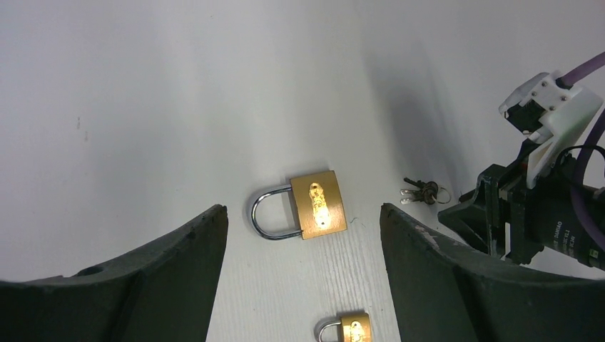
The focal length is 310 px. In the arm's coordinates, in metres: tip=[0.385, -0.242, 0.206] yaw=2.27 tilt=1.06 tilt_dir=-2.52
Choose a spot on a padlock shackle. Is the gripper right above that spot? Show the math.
Padlock shackle: at (272, 236)
Going straight down, the gripper lands at: (280, 218)
Gap right in the image ≈ -0.009 m
Gap up in the image ≈ -0.020 m
Image right, in the arm's axes = (cos(yaw), sin(yaw)) = (cos(2.27), sin(2.27)) = (-0.644, 0.765)
Image up, in the arm's axes = (-sin(yaw), cos(yaw)) = (-0.765, -0.644)
Move = gap right × image right + gap up × image up = -0.009 × (-0.644, 0.765) + (-0.020) × (-0.765, -0.644) = (0.021, 0.006) m
Target = tip + move = (0.385, -0.242) + (0.021, 0.006) = (0.406, -0.236) m
Distance to move = √(0.021² + 0.006²) = 0.022 m
Lined up (within 0.02 m)? 0.022 ≥ 0.02, so no
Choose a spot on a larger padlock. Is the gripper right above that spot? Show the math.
Larger padlock: at (314, 188)
Going straight down, the gripper lands at: (280, 218)
Gap right in the image ≈ 0.035 m
Gap up in the image ≈ 0.032 m
Image right, in the arm's axes = (cos(yaw), sin(yaw)) = (cos(2.27), sin(2.27)) = (-0.644, 0.765)
Image up, in the arm's axes = (-sin(yaw), cos(yaw)) = (-0.765, -0.644)
Move = gap right × image right + gap up × image up = 0.035 × (-0.644, 0.765) + 0.032 × (-0.765, -0.644) = (-0.047, 0.006) m
Target = tip + move = (0.385, -0.242) + (-0.047, 0.006) = (0.338, -0.236) m
Distance to move = √((-0.047)² + 0.006²) = 0.047 m
Lined up (within 0.02 m)? 0.047 ≥ 0.02, so no
